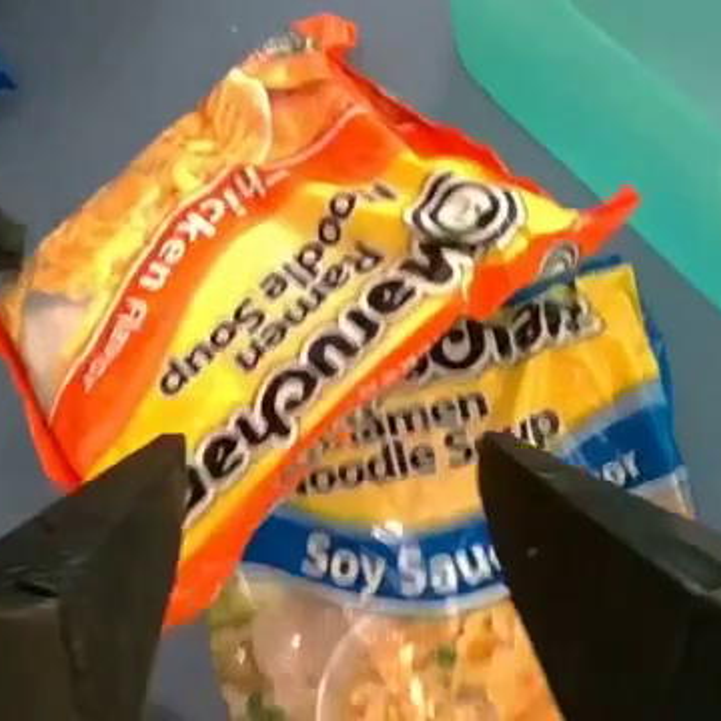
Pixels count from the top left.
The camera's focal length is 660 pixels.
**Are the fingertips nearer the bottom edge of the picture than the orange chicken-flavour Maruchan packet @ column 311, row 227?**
yes

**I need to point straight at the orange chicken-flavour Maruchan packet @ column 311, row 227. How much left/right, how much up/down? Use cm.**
1 left, 3 up

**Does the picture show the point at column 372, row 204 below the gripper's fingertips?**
no

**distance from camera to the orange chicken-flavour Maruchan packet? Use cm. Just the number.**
14

